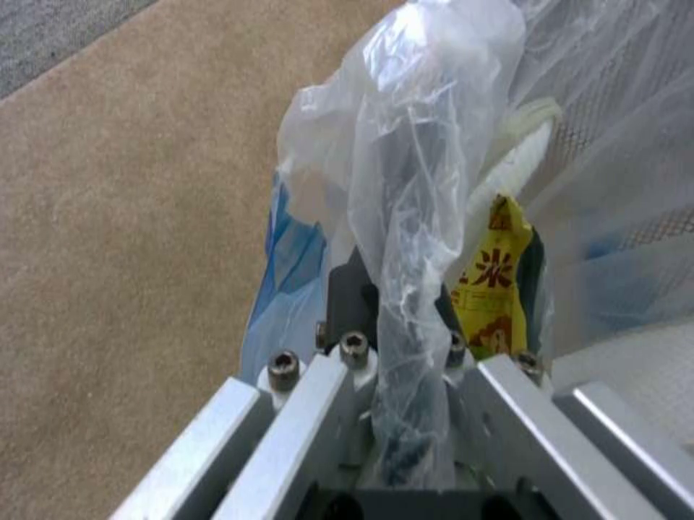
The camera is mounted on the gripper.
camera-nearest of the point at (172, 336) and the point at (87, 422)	the point at (87, 422)
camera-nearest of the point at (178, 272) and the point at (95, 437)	the point at (95, 437)
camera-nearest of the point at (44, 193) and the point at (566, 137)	the point at (566, 137)
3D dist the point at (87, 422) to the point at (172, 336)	3.8 inches
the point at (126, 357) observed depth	14.7 inches
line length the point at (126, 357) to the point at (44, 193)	7.2 inches
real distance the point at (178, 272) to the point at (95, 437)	5.9 inches
